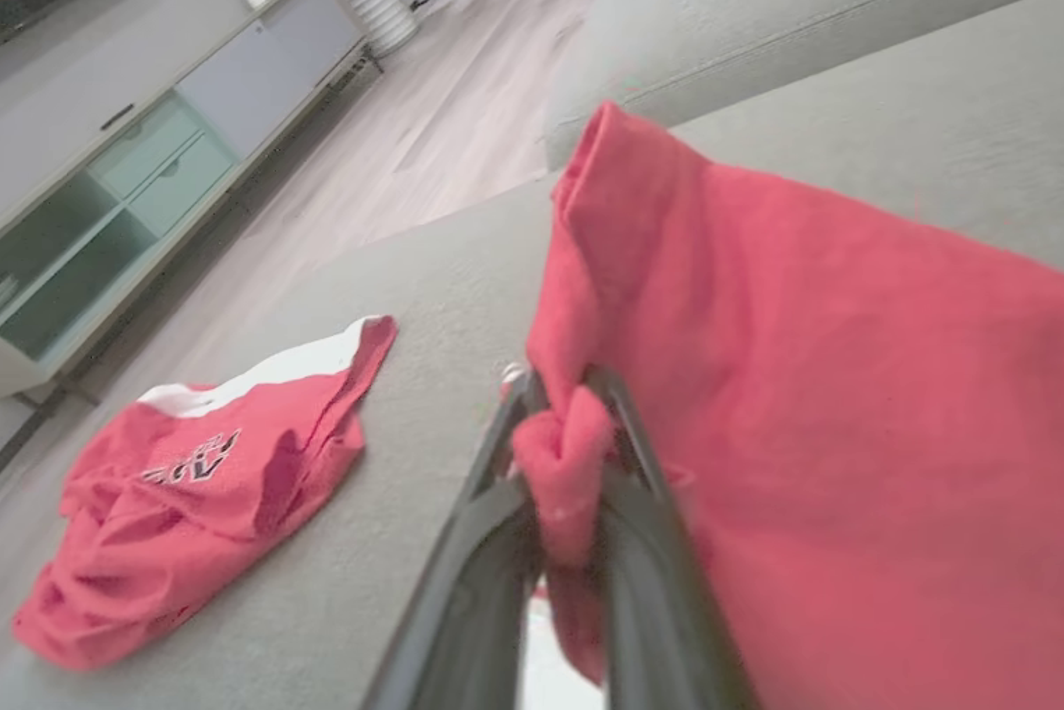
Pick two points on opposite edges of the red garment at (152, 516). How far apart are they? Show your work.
Actual span ≈ 27.3 cm
Endpoints: (14, 631), (390, 320)
Apparent span = √((390 - 14)² + (631 - 320)²) = 488 px
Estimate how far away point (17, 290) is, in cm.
187.6
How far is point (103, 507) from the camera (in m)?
0.41
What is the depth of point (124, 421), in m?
0.46
